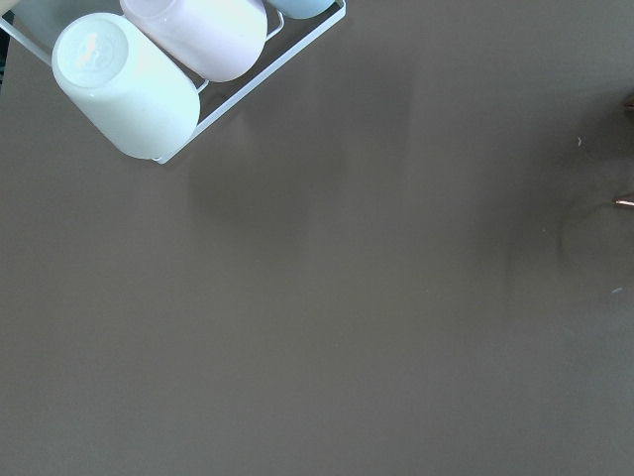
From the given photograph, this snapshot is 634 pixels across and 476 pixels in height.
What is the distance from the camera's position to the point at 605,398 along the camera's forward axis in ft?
1.31

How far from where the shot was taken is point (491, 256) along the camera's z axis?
0.41 metres

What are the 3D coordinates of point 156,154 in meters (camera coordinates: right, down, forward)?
(-0.118, -0.063, 0.337)

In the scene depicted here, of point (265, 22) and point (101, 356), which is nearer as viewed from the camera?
point (265, 22)

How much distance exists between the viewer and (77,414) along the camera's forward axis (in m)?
0.42

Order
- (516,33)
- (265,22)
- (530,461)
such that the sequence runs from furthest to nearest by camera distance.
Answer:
1. (516,33)
2. (530,461)
3. (265,22)

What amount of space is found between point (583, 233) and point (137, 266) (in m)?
0.41

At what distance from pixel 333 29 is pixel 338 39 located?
0.035ft

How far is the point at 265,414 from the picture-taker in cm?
41.1

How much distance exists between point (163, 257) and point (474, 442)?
32.2 cm

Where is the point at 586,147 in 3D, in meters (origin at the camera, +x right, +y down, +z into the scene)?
(0.244, -0.085, 0.417)

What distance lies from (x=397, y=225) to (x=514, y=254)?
0.351ft

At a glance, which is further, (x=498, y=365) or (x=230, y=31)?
(x=498, y=365)

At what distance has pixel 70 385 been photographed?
0.42 meters

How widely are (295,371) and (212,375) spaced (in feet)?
0.25

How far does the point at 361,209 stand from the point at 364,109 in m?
0.09

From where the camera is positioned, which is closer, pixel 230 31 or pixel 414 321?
pixel 230 31

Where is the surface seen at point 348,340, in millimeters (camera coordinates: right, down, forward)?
(28, 90, 413)

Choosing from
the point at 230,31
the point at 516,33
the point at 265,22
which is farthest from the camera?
the point at 516,33

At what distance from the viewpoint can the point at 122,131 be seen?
303 millimetres

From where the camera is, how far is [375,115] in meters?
0.43

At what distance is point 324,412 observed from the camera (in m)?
0.41

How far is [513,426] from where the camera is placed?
15.82 inches
